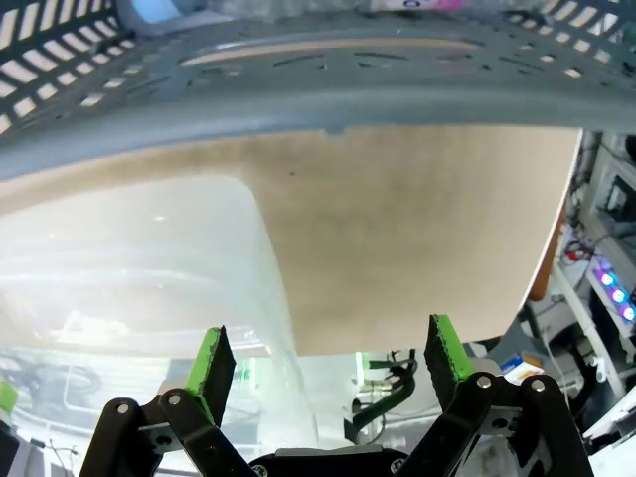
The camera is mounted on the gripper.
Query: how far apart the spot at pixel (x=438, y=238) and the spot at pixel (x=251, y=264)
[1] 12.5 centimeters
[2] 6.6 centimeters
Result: [1]
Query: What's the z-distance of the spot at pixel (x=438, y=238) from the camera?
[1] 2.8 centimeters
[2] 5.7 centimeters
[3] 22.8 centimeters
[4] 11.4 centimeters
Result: [3]
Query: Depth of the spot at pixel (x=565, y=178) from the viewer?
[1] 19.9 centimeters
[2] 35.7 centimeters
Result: [1]
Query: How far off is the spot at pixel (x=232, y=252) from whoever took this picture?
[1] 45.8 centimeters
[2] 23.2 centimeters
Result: [2]
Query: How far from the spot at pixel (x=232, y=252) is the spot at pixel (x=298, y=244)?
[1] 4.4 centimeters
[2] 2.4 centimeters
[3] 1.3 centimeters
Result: [1]
